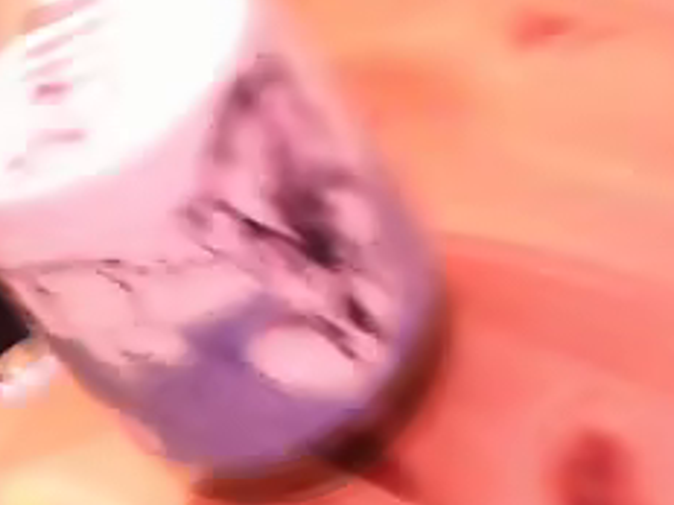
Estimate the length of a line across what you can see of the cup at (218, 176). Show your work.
Physical span ≈ 7.0 cm
Edges: (22, 304), (338, 99)
Span in the image = √((338 − 22)² + (304 − 99)²) = 377 px
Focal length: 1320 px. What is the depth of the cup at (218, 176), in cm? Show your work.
Depth = focal length × physical span ÷ span in the image = 1320 × 7.0 ÷ 377 = 24.5 cm
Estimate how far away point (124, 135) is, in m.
0.225
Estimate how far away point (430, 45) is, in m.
0.378
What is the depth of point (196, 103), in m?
0.225
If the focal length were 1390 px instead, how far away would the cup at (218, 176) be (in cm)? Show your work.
Depth = focal length × physical span ÷ span in the image = 1390 × 7.0 ÷ 377 = 25.8 cm
